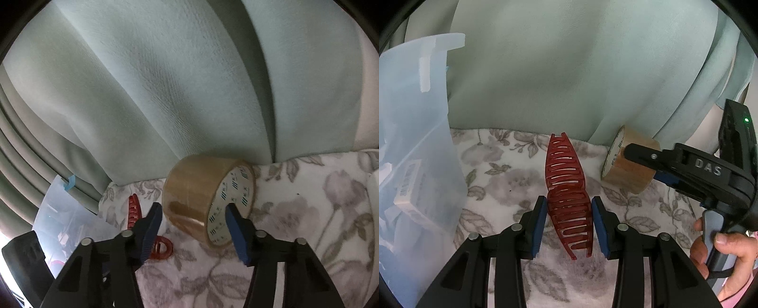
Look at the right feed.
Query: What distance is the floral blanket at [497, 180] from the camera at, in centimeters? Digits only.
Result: 17.9
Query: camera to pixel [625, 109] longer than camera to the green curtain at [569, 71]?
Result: yes
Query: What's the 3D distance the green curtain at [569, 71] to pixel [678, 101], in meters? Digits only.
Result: 0.142
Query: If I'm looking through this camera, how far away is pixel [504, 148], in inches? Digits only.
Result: 8.7
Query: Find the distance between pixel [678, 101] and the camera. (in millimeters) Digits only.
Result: 133
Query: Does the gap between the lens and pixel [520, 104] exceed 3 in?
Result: yes
